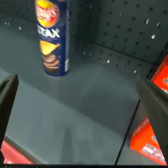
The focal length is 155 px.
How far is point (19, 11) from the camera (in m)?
0.483
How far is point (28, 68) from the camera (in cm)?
42.4
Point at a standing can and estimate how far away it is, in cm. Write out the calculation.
Pixel: (53, 38)
Edges: (39, 38), (69, 38)
Size in pixels = 69 - 39 = 30 px
Actual size ≈ 6.2 cm
Distance from the camera = focal length * actual size / size in pixels = 155 * 6.2 / 30 = 32.0 cm
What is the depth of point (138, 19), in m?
0.324
